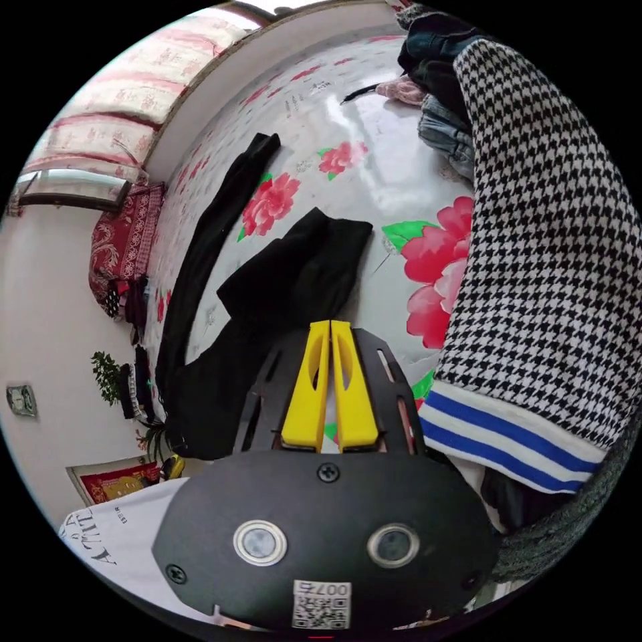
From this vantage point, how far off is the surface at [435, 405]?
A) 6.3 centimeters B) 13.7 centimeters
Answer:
B
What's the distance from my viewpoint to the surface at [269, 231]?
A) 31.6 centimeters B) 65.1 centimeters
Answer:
A
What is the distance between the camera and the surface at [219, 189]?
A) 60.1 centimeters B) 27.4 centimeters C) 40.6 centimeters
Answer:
C
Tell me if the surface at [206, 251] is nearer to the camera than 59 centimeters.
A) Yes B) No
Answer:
A
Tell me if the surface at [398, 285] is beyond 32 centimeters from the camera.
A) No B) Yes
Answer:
A
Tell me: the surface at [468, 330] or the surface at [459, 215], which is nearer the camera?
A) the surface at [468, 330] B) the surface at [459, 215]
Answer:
A
